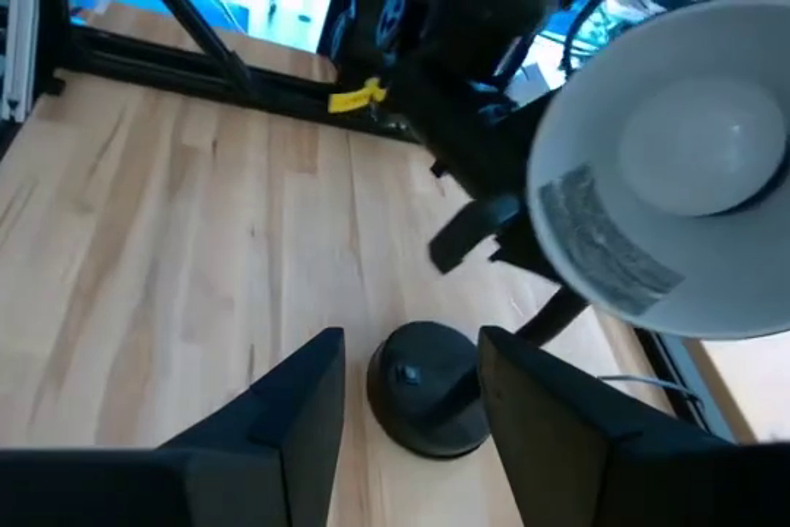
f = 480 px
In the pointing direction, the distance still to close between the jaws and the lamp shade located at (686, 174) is 12.2 cm.
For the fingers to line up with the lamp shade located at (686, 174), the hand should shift 13.4 cm right.
